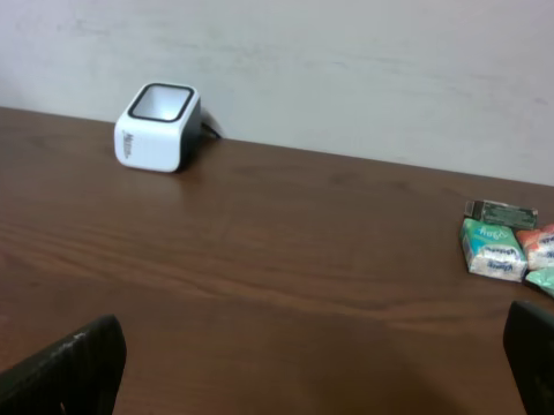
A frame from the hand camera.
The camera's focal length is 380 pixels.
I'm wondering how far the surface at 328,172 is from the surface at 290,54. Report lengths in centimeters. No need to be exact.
18
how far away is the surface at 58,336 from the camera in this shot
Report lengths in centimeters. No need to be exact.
29
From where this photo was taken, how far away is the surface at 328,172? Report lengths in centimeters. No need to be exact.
56
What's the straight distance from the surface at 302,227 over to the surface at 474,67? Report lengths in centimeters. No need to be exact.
34
